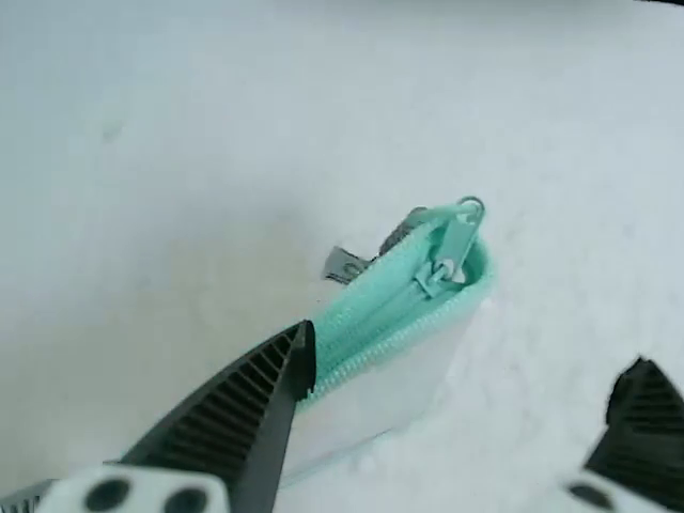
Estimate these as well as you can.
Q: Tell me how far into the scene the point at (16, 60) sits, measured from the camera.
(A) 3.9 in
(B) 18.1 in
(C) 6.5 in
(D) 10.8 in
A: (B)
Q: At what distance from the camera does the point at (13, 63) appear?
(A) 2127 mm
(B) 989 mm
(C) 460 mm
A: (C)
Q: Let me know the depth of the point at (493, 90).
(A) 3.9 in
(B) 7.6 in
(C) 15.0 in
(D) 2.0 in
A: (C)
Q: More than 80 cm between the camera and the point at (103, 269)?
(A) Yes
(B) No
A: (B)
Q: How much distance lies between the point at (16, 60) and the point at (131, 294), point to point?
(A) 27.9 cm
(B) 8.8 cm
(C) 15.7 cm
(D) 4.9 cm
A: (A)
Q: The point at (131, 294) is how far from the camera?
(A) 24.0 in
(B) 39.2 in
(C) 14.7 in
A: (C)
